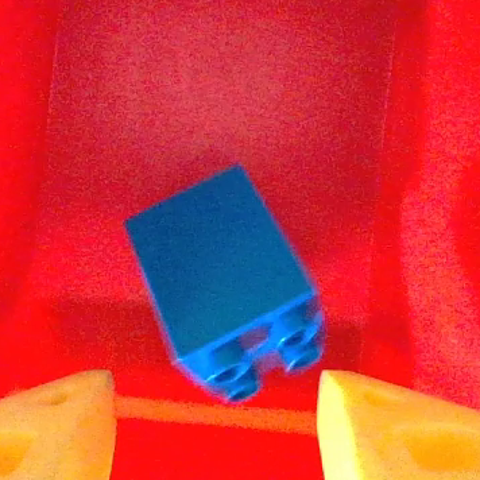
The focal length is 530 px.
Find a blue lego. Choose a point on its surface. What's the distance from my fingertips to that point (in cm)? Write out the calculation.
Where the fingertips would meet: at (218, 397), depth ≈ 9.3 cm
Blue lego: at (233, 293), depth ≈ 11.7 cm
Forward = object depth − fingertip depth = 11.7 − 9.3 = 2.4 cm
Right of the fingertips ≈ 0.4 cm
Down from the fingertips ≈ -1.4 cm
Distance = √(forward² + right² + down²) = √(2.4² + 0.4² + (-1.4)²) = 2.8 cm
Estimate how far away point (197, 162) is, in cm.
15.1
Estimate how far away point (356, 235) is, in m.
0.154
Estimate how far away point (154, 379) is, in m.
0.152
